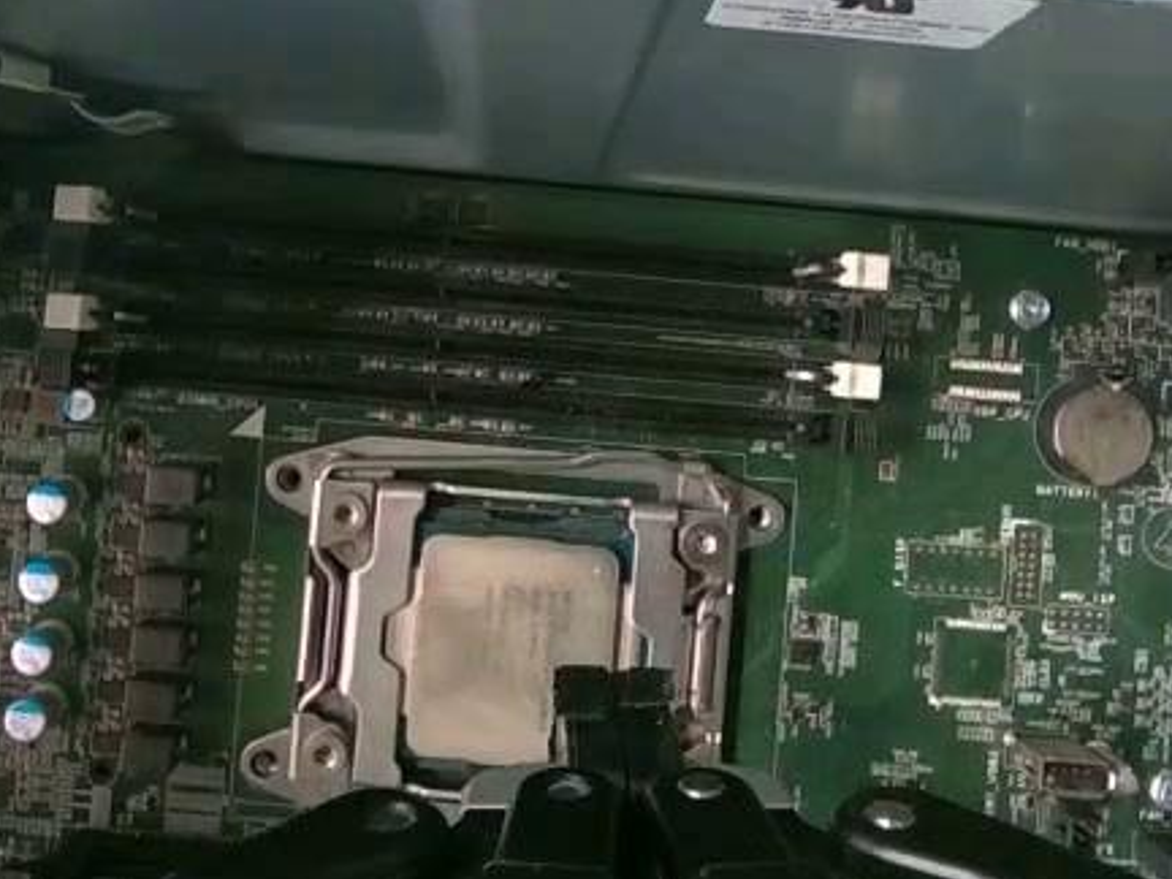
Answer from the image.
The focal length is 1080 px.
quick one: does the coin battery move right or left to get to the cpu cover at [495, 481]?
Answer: left
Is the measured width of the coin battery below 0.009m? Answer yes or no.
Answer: no
